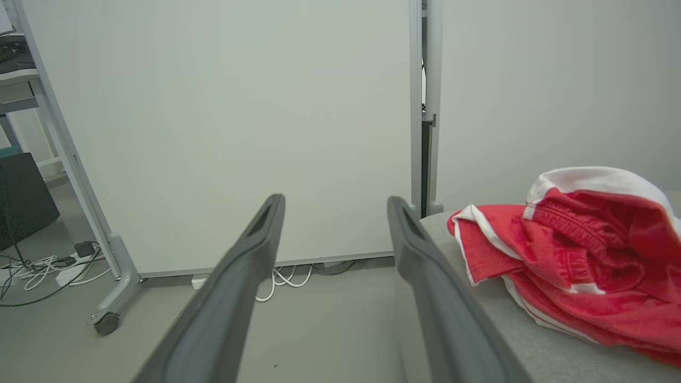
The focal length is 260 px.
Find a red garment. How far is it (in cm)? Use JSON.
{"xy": [580, 249], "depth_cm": 23.5}
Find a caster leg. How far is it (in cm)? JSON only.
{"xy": [107, 325], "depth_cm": 75.5}
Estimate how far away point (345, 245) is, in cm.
85.7
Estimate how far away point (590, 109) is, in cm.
68.4
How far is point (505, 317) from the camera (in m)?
0.271
